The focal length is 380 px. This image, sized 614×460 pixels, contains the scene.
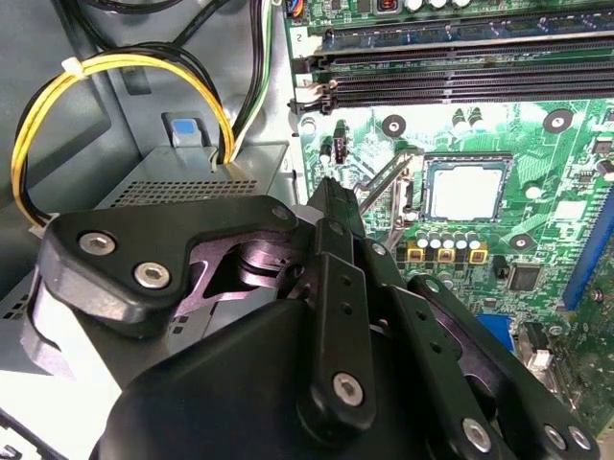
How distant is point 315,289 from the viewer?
0.297ft

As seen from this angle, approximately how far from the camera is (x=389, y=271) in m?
0.116

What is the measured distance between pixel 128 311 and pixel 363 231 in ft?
0.289

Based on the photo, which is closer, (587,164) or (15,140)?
(15,140)

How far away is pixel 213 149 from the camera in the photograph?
8.83 inches

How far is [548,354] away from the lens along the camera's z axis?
244 mm

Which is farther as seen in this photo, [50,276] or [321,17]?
[321,17]

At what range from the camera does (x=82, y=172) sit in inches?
7.75

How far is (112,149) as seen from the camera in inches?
8.62

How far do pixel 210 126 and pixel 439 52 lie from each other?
0.128 m

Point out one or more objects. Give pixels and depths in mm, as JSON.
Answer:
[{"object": "board", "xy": [551, 157], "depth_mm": 187}, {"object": "lever", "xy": [382, 181], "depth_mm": 208}]

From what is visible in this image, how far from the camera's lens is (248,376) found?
0.217 feet

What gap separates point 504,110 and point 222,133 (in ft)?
0.439

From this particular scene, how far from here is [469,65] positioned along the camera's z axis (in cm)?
16.7

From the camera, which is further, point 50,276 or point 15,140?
point 15,140

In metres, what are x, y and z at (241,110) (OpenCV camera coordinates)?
(-0.032, -0.059, 0.189)

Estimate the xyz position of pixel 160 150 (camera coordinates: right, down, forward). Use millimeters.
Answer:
(-89, -47, 230)
